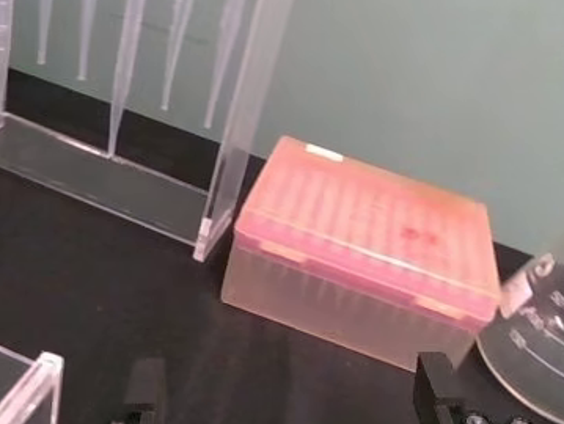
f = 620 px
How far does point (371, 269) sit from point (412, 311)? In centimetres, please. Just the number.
2.7
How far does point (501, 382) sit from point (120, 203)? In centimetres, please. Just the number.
20.9
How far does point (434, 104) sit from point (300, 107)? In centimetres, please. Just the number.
15.0
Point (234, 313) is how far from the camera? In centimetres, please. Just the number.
29.0
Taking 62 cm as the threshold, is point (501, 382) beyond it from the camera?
no
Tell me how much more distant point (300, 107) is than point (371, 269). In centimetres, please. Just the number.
45.7
